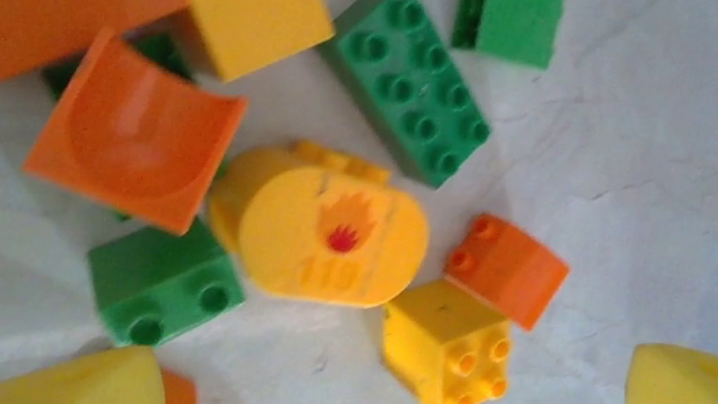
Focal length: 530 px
1. Suppose the green block at x=389, y=56 is to be moved into the long orange brick at x=37, y=8's column of the photo. Is the needed shift toward the left?
yes
2. Turn this picture upside down. Is the long orange brick at x=37, y=8 then on the right or left of the green block at x=389, y=56?
right
